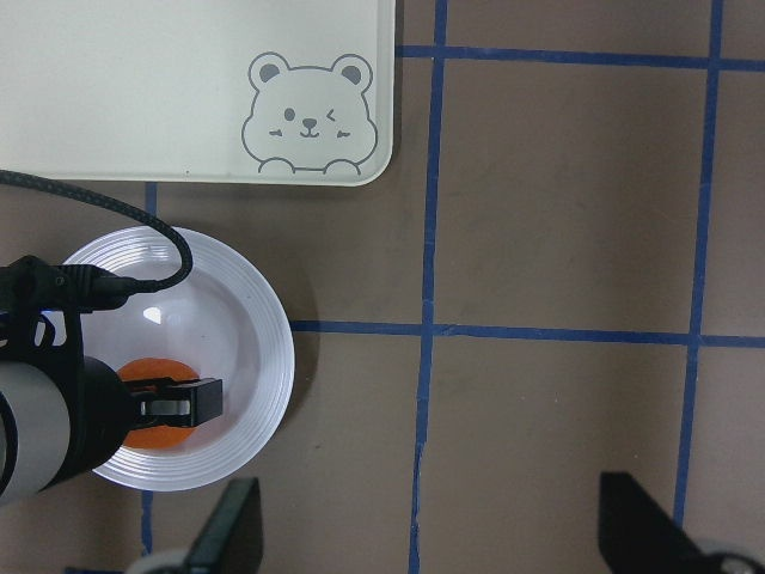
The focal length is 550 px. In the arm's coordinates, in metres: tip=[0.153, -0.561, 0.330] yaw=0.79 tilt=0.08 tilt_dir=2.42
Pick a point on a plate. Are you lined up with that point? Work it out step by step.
Plate: pixel (258, 348)
Going straight down, the gripper lands at: (402, 347)
Offset right in the picture ≈ -0.122 m
Offset up in the picture ≈ 0.004 m
Picture right, in the arm's axes = (cos(yaw), sin(yaw)) = (cos(0.79), sin(0.79)) = (0.704, 0.710)
Picture up, in the arm's axes = (-sin(yaw), cos(yaw)) = (-0.710, 0.704)
Move = offset right × picture right + offset up × picture up = -0.122 × (0.704, 0.710) + 0.004 × (-0.710, 0.704) = (-0.089, -0.084) m
New position = tip + move = (0.153, -0.561) + (-0.089, -0.084) = (0.064, -0.645) m
Distance to move = √((-0.089)² + (-0.084)²) = 0.122 m
Lined up (within 0.02 m)? 0.122 ≥ 0.02, so no
